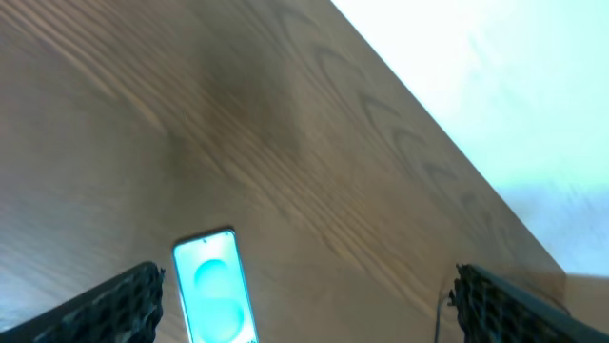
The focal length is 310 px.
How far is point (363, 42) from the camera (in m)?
0.548
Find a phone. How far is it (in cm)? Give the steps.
Pixel: (216, 306)
Edge pixels: (181, 296), (245, 284)
Apparent span = √((245 − 181)² + (296 − 284)²) = 65 px
Real span ≈ 7.0 cm
Depth = focal length × real span ÷ apparent span = 310 × 7.0 ÷ 65 = 33.4 cm
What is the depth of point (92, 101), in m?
0.304
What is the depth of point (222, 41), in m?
0.394
